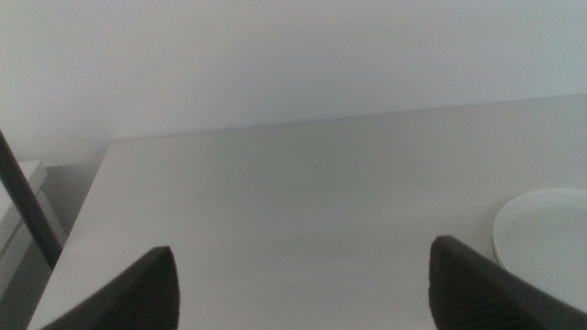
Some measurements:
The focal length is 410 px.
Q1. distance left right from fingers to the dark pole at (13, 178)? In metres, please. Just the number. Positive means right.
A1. -0.263

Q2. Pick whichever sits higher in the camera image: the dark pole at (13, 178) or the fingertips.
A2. the dark pole at (13, 178)

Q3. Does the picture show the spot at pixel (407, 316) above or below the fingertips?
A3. below

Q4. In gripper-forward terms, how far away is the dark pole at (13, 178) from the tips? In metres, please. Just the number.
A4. 0.256

